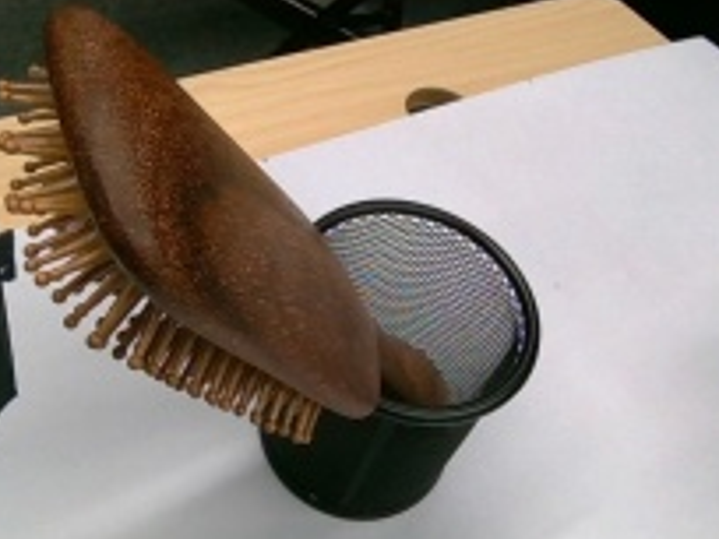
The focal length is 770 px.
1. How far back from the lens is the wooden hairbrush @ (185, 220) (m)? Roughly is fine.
0.14 m
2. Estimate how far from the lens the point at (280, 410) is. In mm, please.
200 mm
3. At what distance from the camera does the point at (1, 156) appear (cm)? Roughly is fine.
41 cm
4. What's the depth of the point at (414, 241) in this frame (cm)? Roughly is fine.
30 cm
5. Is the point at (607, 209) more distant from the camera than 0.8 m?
Nope
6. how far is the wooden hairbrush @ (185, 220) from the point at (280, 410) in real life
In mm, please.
80 mm
